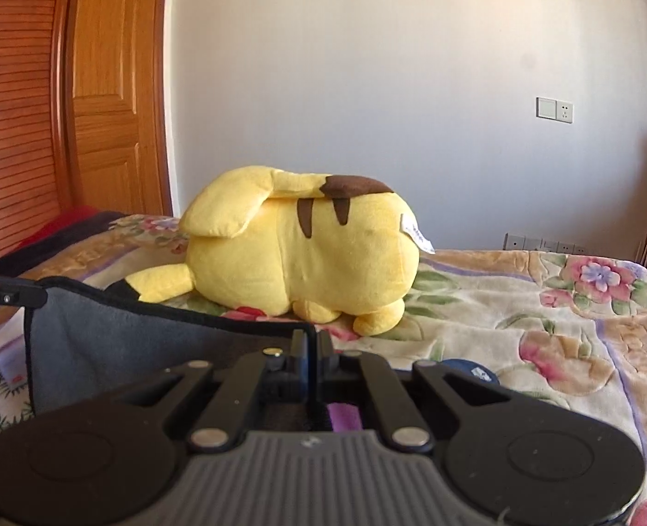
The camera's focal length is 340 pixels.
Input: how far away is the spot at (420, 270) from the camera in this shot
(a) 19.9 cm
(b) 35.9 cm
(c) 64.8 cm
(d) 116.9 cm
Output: (c) 64.8 cm
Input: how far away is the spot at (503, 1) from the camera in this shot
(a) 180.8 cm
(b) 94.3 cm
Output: (b) 94.3 cm
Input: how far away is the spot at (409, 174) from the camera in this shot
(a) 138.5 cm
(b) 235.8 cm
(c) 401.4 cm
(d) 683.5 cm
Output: (a) 138.5 cm
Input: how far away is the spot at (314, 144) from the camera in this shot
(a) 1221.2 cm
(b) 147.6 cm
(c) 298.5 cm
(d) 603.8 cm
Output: (b) 147.6 cm
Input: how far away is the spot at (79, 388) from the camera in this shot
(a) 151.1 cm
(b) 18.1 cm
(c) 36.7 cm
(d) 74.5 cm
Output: (b) 18.1 cm
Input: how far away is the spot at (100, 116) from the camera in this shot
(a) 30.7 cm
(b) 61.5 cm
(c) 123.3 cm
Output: (c) 123.3 cm
